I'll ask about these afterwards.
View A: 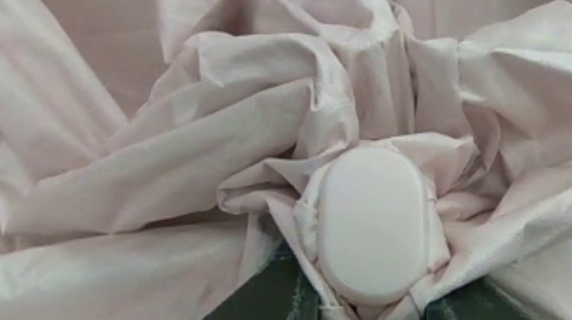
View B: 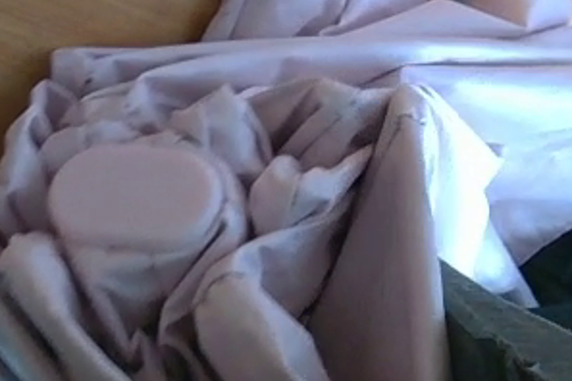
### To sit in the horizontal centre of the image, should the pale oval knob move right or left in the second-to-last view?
left

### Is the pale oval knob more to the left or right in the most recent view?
left

